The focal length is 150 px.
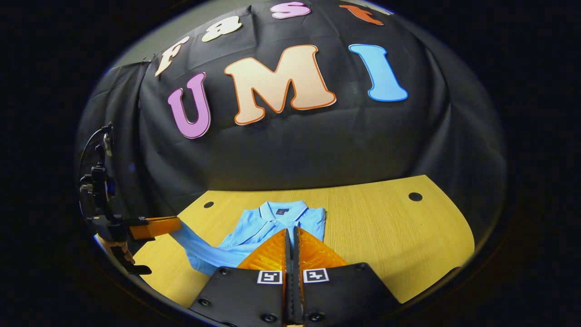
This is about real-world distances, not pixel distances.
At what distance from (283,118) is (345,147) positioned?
23.5 centimetres

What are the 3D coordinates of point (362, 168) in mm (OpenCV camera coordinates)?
(266, 4, 492)

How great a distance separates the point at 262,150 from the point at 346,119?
321 mm

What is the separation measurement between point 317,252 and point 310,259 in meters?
0.010

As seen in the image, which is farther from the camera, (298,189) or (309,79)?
(298,189)

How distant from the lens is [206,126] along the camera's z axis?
0.488 m

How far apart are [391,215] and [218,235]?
0.539 meters

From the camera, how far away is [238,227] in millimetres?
411

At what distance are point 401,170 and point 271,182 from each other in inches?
21.52

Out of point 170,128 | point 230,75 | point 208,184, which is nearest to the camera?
point 230,75

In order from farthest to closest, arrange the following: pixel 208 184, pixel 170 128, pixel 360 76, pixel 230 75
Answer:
pixel 208 184, pixel 170 128, pixel 230 75, pixel 360 76

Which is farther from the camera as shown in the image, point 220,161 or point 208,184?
point 208,184

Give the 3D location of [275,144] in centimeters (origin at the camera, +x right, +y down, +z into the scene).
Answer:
(-5.5, -9.2, 50.4)

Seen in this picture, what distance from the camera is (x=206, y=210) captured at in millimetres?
540

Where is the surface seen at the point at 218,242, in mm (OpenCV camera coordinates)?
(-227, 267, 353)

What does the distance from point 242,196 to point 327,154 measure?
41.6 cm

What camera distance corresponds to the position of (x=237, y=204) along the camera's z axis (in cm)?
55.5

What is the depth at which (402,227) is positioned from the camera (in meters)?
0.267

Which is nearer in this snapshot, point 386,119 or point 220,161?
point 386,119

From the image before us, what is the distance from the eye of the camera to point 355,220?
35.8 cm

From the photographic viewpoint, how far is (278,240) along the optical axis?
0.112 meters

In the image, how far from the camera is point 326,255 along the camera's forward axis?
0.278 feet

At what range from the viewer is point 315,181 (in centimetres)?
55.6
